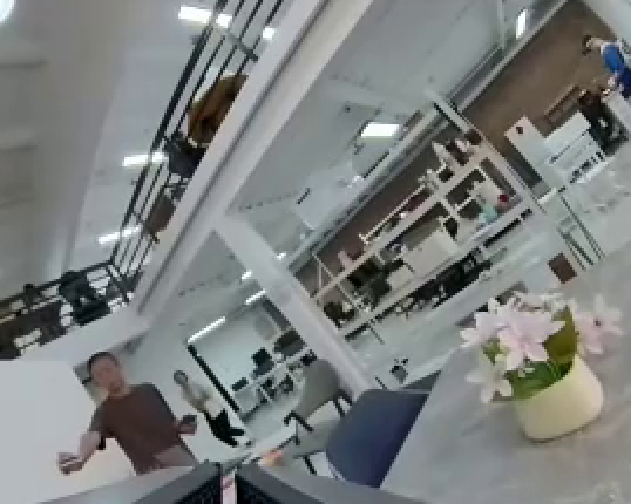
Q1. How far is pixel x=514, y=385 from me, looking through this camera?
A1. 443 millimeters

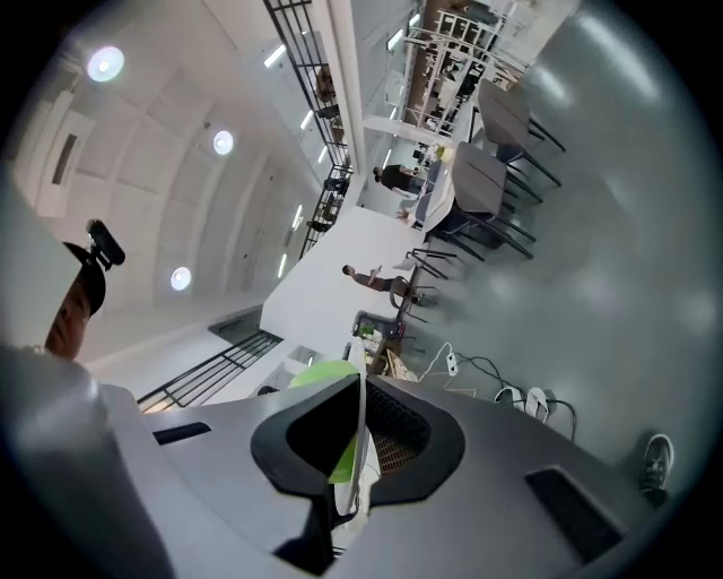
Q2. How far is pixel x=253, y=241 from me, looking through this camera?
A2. 5995 millimeters

